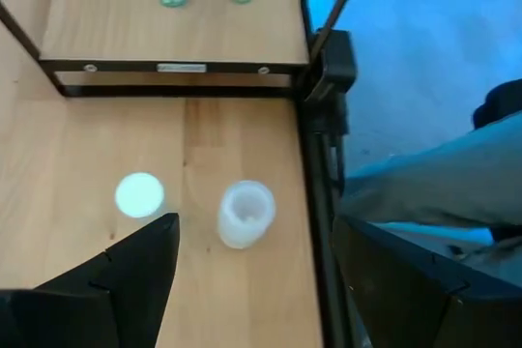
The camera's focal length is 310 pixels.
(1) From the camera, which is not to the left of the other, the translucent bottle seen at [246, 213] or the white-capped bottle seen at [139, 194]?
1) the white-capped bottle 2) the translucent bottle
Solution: 2)
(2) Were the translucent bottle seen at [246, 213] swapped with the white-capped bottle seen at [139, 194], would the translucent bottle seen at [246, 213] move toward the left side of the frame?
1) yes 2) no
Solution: 1)
